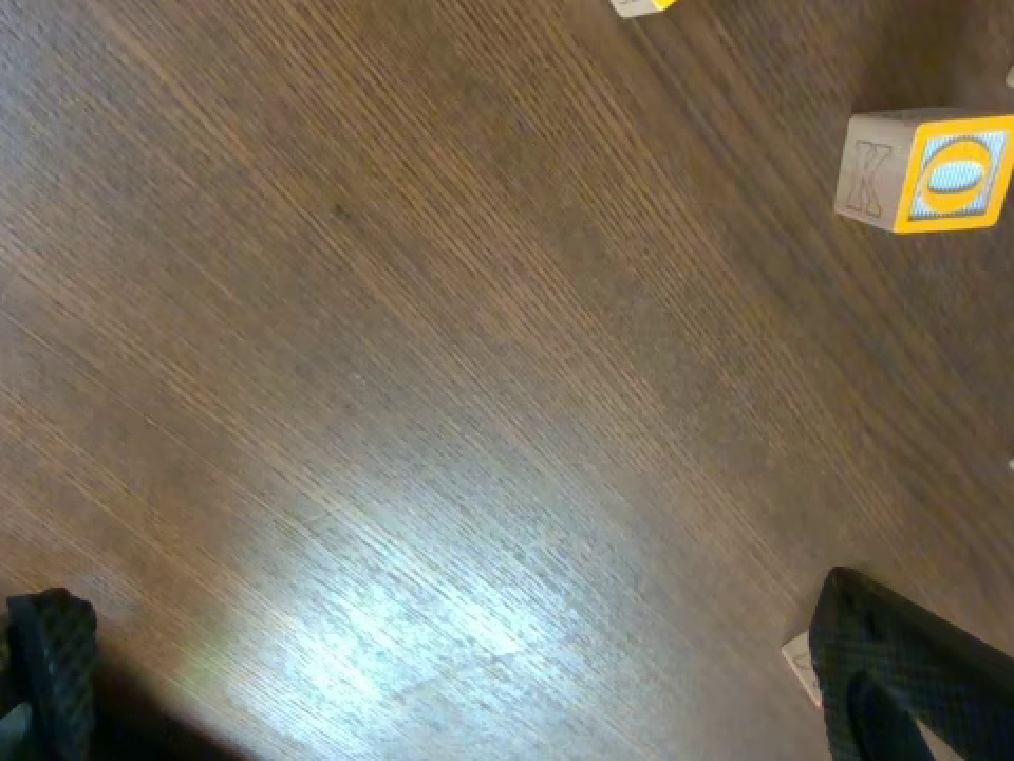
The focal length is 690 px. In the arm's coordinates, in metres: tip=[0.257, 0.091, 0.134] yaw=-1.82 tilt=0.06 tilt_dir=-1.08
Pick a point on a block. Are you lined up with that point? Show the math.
Block: at (930, 157)
Spot straight below the gripper: (411, 305)
Gap right in the image ≈ 0.143 m
Gap up in the image ≈ 0.052 m
Image right, in the arm's axes = (cos(yaw), sin(yaw)) = (cos(-1.82), sin(-1.82)) = (-0.247, -0.969)
Image up, in the arm's axes = (-sin(yaw), cos(yaw)) = (0.969, -0.247)
Move = gap right × image right + gap up × image up = 0.143 × (-0.247, -0.969) + 0.052 × (0.969, -0.247) = (0.015, -0.151) m
New position = tip + move = (0.257, 0.091) + (0.015, -0.151) = (0.272, -0.060) m
Length of the move = √(0.015² + (-0.151)²) = 0.152 m
Lined up (within 0.02 m)? 0.152 ≥ 0.02, so no
